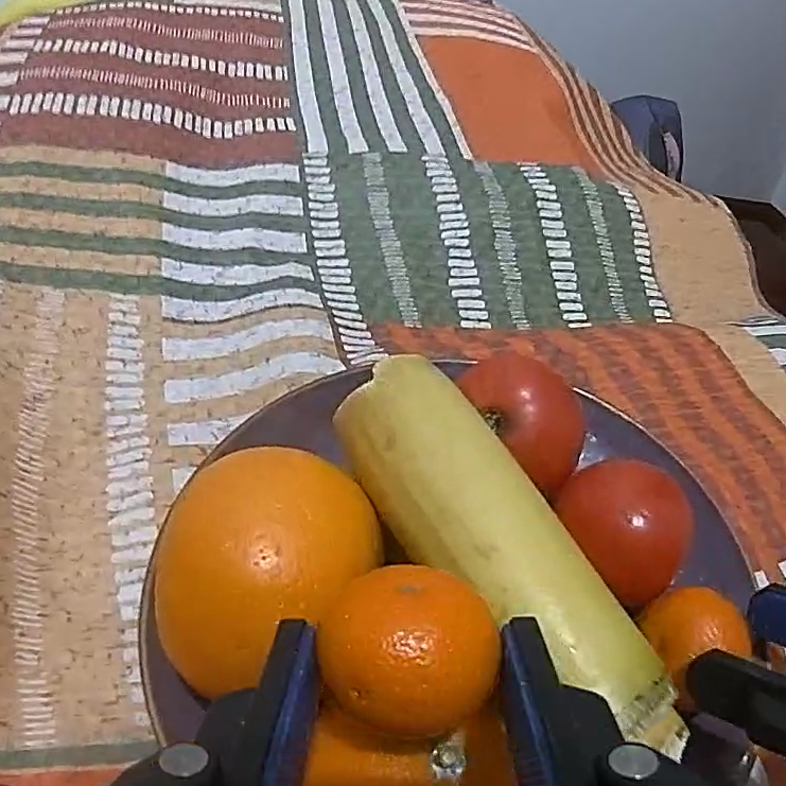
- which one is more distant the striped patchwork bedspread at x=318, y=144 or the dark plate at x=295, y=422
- the striped patchwork bedspread
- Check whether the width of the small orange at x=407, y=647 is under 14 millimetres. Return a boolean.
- false
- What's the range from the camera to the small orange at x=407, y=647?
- ~106 millimetres
